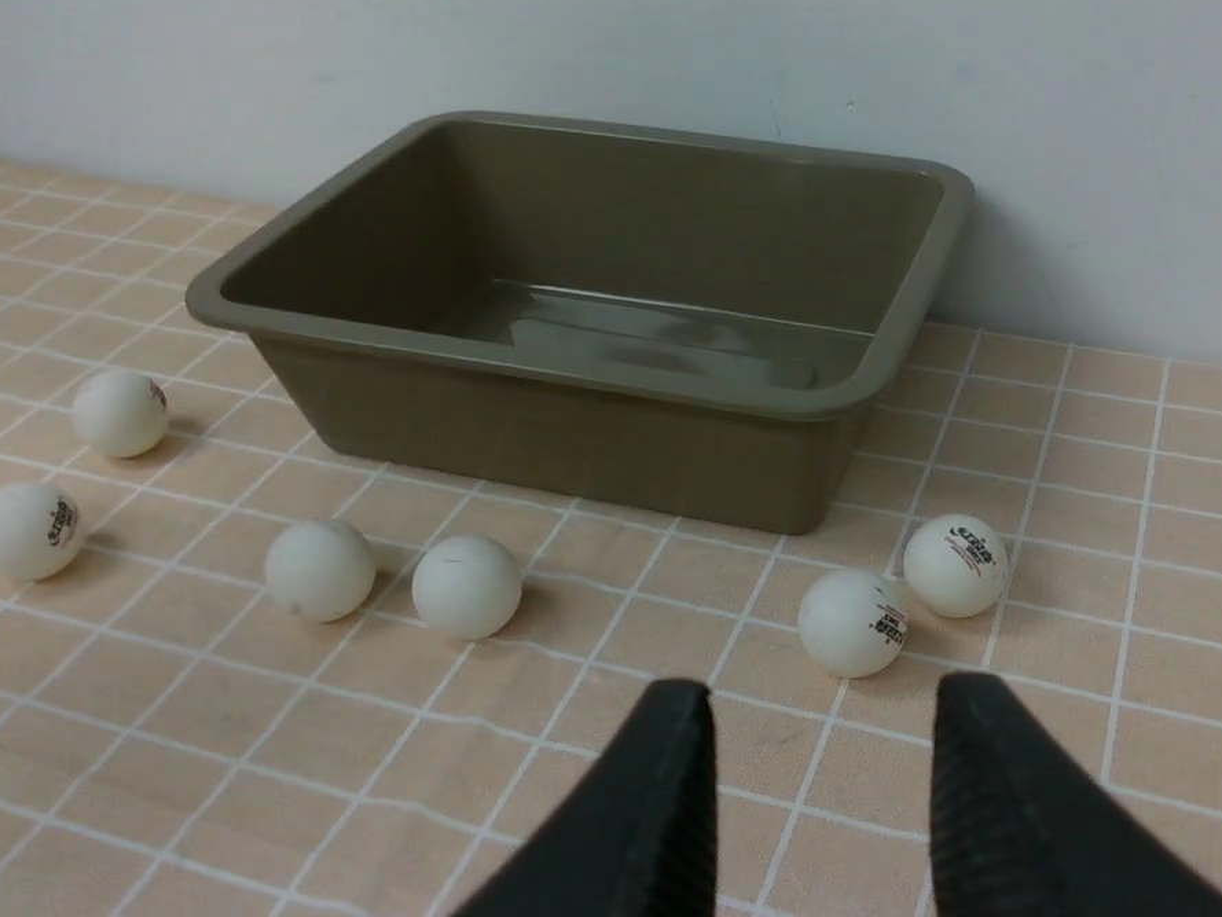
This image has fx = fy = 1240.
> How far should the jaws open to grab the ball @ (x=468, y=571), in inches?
Roughly 1.6 inches
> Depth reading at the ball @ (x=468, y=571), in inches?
Roughly 18.5 inches
